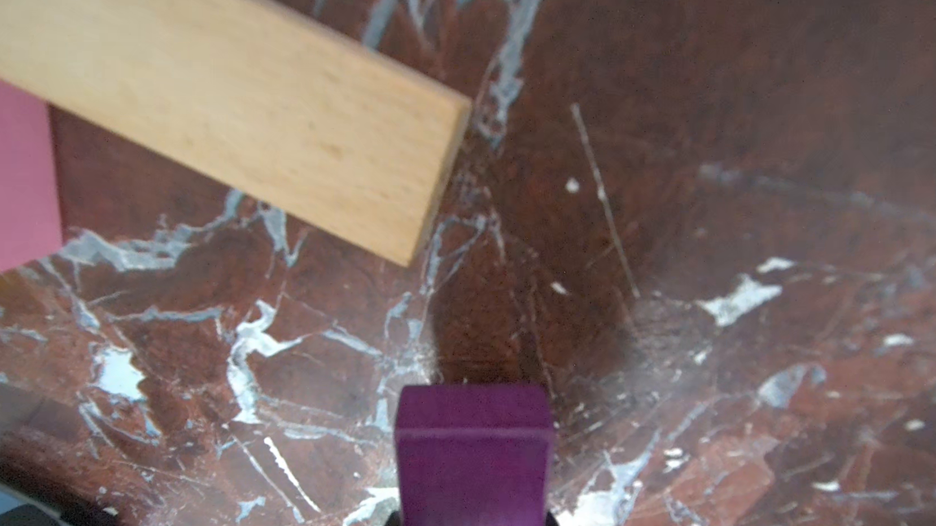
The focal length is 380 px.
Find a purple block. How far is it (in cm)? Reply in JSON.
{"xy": [471, 433], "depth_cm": 6.6}
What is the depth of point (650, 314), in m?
0.076
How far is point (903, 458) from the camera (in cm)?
8.2
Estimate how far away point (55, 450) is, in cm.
13.4
